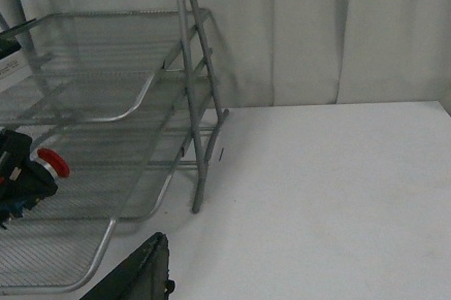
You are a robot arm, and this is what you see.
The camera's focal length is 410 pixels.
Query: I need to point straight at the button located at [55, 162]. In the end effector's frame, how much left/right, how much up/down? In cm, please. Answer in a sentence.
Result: In the gripper frame, pointing the fingers straight at the button located at [55, 162] calls for a shift of 22.9 centimetres left and 14.2 centimetres down.
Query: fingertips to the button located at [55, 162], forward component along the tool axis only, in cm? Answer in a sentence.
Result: Projected onto the approach axis, the distance from the fingertips to the button located at [55, 162] comes to 25.1 centimetres.
